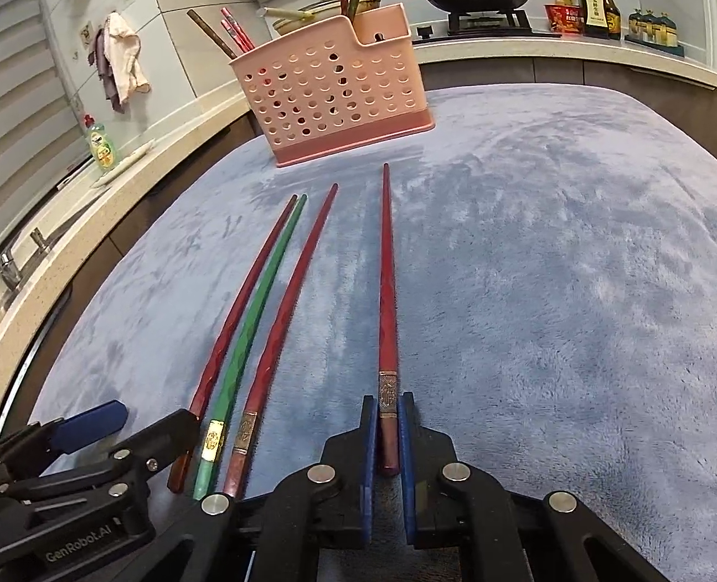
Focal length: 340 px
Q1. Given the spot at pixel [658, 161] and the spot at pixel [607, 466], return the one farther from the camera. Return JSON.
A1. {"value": "spot at pixel [658, 161]"}

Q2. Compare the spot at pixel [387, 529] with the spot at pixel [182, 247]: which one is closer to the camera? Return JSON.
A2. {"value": "spot at pixel [387, 529]"}

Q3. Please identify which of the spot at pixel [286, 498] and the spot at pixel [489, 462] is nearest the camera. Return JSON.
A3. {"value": "spot at pixel [286, 498]"}

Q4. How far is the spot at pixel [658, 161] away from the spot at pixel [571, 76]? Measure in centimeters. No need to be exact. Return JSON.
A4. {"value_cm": 56}

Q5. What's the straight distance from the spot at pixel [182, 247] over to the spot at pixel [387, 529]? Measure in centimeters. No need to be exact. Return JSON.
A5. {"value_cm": 31}

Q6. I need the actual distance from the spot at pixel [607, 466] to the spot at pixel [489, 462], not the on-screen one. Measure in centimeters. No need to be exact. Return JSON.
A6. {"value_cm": 4}

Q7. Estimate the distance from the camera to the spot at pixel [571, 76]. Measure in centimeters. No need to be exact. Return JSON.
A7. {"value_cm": 54}

